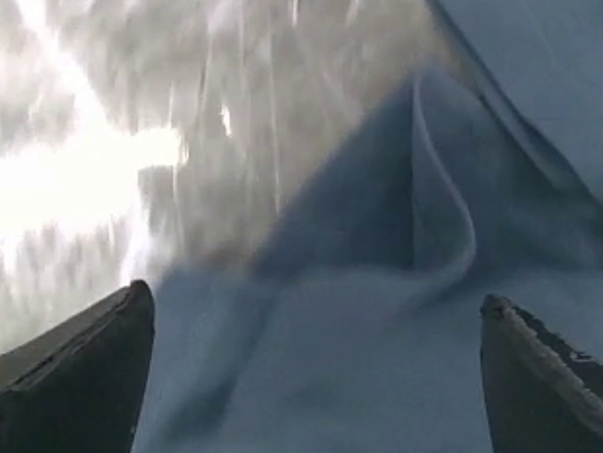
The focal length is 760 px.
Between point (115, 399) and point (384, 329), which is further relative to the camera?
point (384, 329)

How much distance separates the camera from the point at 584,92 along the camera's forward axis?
21.9 cm

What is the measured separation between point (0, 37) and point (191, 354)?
0.10 meters

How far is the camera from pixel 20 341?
0.720ft

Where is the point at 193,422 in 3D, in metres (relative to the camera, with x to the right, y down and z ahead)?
(-0.029, 0.053, 0.208)

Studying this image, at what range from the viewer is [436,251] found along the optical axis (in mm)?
212

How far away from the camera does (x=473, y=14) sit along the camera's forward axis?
215 mm

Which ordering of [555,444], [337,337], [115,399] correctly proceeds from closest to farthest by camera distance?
[555,444] → [115,399] → [337,337]

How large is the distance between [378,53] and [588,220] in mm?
78

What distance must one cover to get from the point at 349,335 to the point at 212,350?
37 millimetres

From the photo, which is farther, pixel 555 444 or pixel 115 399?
pixel 115 399

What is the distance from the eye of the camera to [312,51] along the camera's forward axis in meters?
0.21

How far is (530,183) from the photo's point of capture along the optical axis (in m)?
0.22

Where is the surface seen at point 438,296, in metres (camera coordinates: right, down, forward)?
(0.038, 0.019, 0.210)

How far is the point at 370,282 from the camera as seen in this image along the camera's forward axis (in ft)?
0.66

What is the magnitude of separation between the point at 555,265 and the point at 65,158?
0.465 ft

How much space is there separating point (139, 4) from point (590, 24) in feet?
0.42

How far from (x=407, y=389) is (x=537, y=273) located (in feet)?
0.16

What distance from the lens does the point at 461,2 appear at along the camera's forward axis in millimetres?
214

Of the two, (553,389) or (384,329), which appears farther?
(384,329)

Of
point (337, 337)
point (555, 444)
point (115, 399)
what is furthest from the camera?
point (337, 337)

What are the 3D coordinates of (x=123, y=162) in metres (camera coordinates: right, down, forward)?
(-0.049, -0.018, 0.215)

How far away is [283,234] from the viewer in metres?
0.22
